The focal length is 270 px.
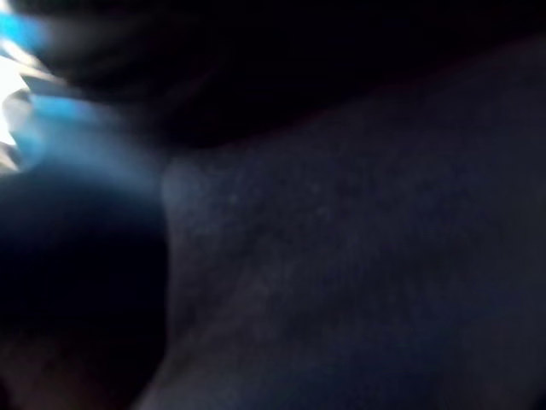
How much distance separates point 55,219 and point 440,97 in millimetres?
130

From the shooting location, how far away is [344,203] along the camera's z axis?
0.287 feet

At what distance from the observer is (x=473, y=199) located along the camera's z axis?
0.080m

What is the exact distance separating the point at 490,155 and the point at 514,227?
2.3 centimetres

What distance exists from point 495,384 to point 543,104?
3.16 inches

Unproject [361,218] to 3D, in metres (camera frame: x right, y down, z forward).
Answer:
(0.032, 0.000, 0.085)

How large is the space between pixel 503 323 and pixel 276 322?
0.186 ft

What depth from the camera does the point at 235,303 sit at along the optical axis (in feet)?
0.276

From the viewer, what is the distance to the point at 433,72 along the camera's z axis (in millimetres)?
90

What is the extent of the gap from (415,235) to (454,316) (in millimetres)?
23

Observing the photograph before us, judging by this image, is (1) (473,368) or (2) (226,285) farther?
(2) (226,285)

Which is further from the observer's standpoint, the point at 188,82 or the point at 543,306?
the point at 188,82

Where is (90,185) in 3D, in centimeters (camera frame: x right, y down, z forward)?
(-5.5, -1.0, 8.9)

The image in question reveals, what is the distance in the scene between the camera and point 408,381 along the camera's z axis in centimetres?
6.4

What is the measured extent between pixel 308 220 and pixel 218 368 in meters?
0.050

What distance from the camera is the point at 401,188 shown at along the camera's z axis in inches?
3.38

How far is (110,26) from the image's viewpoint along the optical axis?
7.5cm

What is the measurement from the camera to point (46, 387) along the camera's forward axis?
0.073 metres

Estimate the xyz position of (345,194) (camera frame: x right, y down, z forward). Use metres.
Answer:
(0.028, -0.008, 0.088)

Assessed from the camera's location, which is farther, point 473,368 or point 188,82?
point 188,82

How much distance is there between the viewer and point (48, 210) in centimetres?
8.4
